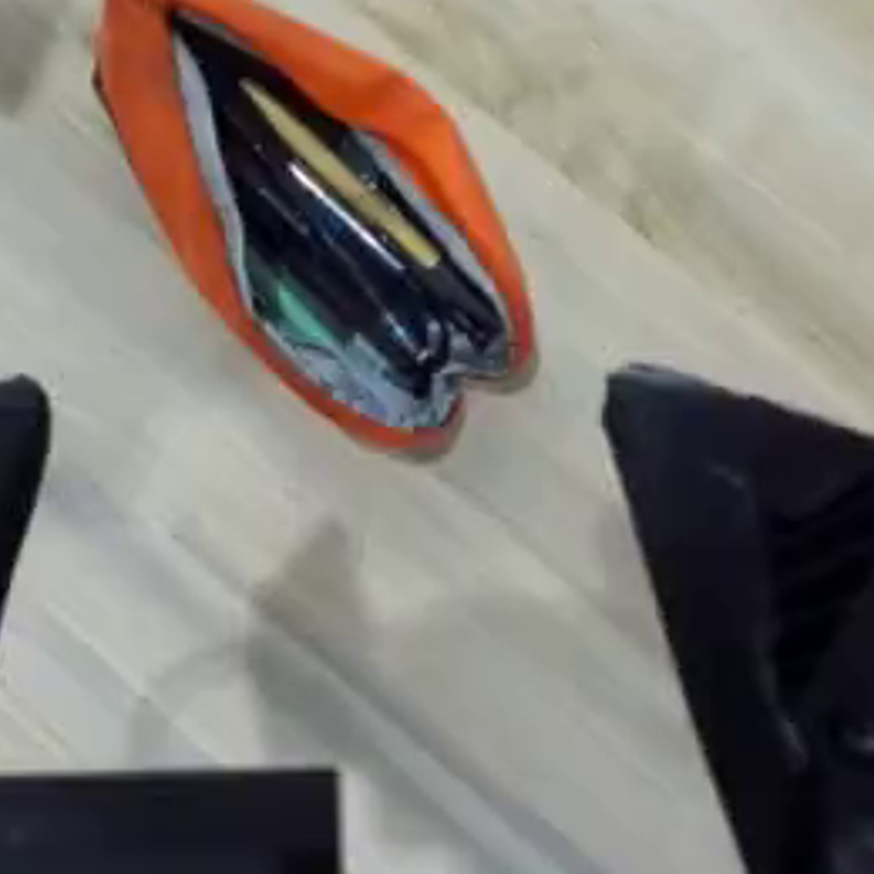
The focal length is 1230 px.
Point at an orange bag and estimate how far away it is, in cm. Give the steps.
Pixel: (294, 152)
Opposite edges: (183, 263), (398, 75)
Span in pixels = sqrt((398 - 183)**2 + (263 - 75)**2) = 286 px
Physical span ~ 11.7 cm
Distance = focal length * physical span / span in pixels = 1230 * 11.7 / 286 = 50.3 cm
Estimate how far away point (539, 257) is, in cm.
52.8
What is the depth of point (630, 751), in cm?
49.7
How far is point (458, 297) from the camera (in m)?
0.464
